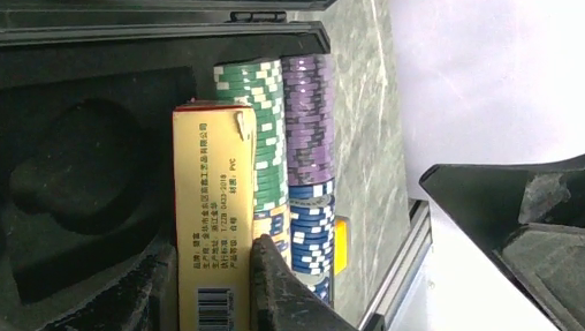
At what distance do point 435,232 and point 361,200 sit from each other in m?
0.265

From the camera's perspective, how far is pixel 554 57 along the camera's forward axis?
521 mm

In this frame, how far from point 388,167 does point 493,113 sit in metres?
0.135

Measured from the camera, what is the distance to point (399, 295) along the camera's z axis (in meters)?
0.631

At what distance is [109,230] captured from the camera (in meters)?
0.185

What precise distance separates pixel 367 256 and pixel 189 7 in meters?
0.394

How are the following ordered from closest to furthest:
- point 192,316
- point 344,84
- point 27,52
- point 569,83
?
point 192,316
point 27,52
point 344,84
point 569,83

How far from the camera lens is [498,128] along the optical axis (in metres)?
0.587

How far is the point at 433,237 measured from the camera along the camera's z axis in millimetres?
729

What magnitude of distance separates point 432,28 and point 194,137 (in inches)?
19.60

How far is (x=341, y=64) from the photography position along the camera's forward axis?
17.10 inches

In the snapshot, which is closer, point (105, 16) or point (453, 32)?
point (105, 16)

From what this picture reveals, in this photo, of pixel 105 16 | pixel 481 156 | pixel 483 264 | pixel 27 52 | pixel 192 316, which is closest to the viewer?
pixel 192 316

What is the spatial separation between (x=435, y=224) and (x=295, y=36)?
0.515m

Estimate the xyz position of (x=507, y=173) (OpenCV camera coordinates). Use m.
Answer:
(0.100, 0.004, 0.245)

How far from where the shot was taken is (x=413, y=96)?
614mm

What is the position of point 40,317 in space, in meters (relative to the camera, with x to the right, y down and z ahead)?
(-0.081, 0.049, 0.150)

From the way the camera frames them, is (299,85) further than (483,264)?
No

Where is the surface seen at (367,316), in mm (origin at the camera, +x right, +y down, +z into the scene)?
(82, 167, 554)

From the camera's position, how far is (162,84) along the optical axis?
7.87 inches

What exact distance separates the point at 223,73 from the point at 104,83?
54 mm

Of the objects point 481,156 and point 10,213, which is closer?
point 10,213

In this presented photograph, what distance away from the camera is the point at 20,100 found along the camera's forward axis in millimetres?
149
